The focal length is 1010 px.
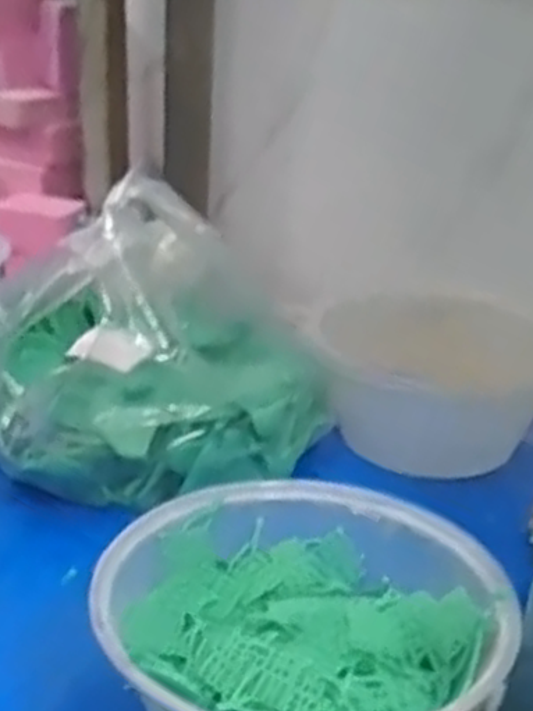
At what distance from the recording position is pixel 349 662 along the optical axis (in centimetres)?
39.5

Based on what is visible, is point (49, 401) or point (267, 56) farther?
point (267, 56)

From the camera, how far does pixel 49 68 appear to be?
0.917 meters

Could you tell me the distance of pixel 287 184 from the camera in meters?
0.893

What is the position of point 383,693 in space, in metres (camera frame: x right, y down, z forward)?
(0.046, 0.131, 0.381)

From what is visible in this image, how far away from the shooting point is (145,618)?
0.410 meters

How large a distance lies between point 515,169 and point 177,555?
19.98 inches

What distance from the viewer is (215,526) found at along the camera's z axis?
460mm

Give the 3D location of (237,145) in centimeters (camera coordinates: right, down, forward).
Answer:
(-2.5, -17.2, 88.8)

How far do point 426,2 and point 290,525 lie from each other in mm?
507

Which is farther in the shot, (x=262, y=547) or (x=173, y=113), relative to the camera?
(x=173, y=113)

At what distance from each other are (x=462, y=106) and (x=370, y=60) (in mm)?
82

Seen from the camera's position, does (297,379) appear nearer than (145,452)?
No

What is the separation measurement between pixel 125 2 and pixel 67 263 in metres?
0.393

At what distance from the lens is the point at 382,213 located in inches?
34.69

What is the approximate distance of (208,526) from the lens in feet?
1.507

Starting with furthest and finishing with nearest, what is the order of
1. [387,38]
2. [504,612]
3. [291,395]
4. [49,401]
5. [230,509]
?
1. [387,38]
2. [291,395]
3. [49,401]
4. [230,509]
5. [504,612]

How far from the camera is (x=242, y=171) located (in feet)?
2.939

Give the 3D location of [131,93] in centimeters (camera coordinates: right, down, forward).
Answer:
(-11.8, -22.2, 91.9)

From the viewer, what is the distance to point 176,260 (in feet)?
1.899

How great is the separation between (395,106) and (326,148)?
0.064 meters

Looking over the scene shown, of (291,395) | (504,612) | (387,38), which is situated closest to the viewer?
(504,612)

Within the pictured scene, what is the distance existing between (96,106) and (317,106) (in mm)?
180
